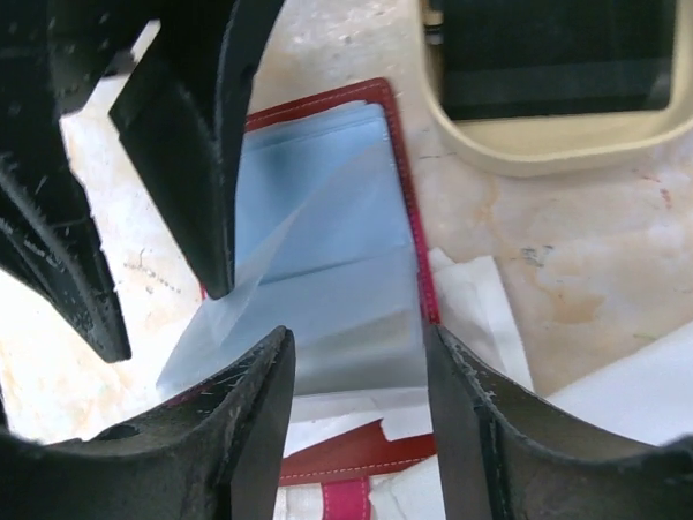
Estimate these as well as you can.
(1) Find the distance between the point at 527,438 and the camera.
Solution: roughly 6.8 centimetres
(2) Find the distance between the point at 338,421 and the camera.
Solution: roughly 18.2 centimetres
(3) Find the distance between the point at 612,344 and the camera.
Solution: roughly 19.1 centimetres
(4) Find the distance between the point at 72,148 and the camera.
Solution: roughly 24.9 centimetres
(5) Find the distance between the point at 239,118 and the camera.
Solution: roughly 15.6 centimetres
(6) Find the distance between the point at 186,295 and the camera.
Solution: roughly 23.4 centimetres
